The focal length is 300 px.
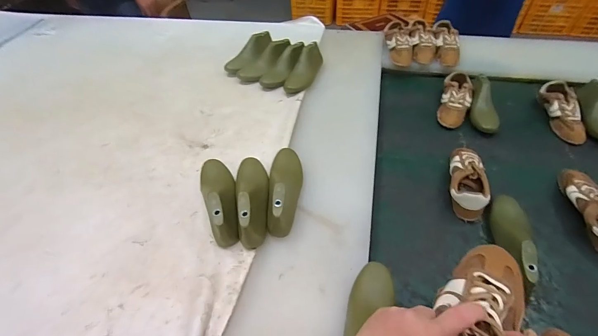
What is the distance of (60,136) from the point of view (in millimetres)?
896

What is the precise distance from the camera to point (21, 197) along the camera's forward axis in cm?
76.1

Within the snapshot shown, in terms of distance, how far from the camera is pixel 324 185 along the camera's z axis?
2.297ft

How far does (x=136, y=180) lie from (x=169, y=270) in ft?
0.98

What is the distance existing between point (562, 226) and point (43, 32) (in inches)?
79.43

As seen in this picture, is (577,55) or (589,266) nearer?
(589,266)

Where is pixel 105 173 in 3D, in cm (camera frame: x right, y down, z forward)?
(-51.4, 1.5, 80.2)

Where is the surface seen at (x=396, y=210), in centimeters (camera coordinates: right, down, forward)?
(23.0, 10.1, 71.5)

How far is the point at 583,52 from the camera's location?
120.5 cm

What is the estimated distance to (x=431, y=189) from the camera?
29.32 inches

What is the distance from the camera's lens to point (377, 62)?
1059 millimetres

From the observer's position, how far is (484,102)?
2.942 feet

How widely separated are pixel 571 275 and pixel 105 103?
132.1 cm

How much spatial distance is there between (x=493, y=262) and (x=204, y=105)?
0.85 m

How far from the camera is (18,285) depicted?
1.968 ft

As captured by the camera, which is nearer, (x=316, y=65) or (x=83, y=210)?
(x=83, y=210)

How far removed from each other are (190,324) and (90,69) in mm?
1138

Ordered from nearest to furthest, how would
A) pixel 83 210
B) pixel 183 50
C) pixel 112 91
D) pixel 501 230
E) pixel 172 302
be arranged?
pixel 172 302
pixel 501 230
pixel 83 210
pixel 112 91
pixel 183 50

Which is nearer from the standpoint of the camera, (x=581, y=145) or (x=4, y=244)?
(x=4, y=244)

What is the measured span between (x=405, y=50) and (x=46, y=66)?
1394 millimetres

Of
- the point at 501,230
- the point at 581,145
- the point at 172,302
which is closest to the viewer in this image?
the point at 172,302

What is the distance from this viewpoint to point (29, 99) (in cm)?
106.1

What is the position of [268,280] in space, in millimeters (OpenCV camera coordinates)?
(-59, 216, 580)
